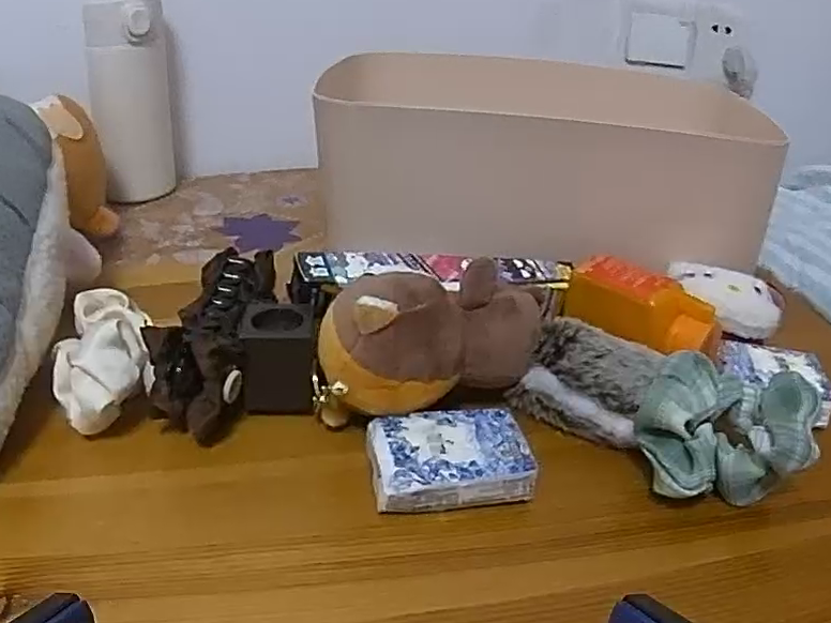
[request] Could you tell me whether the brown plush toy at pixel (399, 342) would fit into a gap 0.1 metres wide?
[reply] Yes.
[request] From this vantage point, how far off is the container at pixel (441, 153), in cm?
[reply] The camera is 43.3 centimetres from the container at pixel (441, 153).
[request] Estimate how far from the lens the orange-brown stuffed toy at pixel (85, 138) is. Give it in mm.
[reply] 515 millimetres or so.
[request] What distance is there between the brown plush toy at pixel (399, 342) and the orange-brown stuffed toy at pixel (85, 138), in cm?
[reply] Close to 32.0 centimetres.
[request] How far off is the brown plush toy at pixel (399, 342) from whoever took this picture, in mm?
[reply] Its depth is about 332 millimetres.
